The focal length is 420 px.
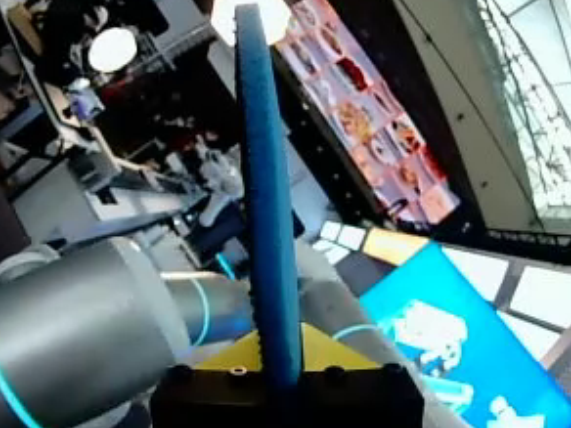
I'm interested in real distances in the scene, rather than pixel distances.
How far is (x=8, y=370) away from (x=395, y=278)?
1.555 meters

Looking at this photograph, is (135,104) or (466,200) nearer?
(135,104)

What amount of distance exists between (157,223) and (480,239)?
15.959 ft

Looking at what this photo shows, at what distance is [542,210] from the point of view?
206.84 inches

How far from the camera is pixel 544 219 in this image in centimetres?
512.2

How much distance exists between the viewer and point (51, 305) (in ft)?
0.648

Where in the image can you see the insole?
[266,276]

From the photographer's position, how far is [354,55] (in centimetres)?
590.3

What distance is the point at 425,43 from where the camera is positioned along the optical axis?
5282mm

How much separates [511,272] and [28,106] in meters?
4.305

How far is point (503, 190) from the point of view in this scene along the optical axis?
5784mm

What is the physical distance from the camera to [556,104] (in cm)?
420.3

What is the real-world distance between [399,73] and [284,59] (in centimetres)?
180.2

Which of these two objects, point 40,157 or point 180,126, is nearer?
point 40,157

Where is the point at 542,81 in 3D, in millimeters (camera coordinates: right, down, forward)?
(3264, -1599, 4306)

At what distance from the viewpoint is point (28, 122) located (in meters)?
2.288

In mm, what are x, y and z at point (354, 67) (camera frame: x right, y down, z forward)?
(1057, -2213, 5941)

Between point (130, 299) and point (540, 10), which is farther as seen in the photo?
point (540, 10)
